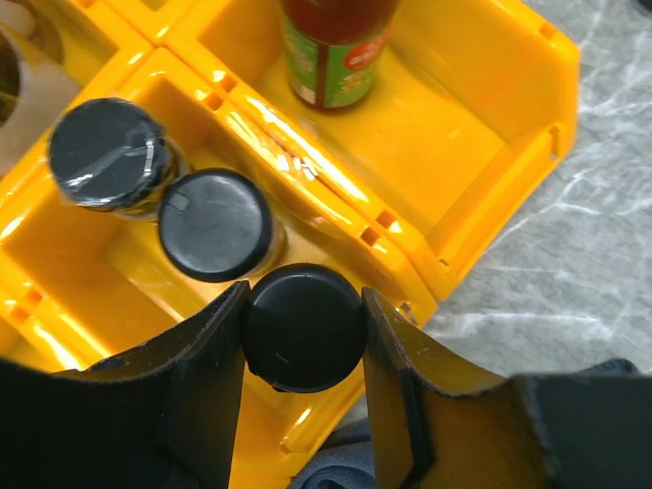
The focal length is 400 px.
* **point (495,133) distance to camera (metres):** 0.249
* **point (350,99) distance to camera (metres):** 0.224
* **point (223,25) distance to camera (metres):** 0.179
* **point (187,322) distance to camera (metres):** 0.104
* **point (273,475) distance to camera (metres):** 0.192
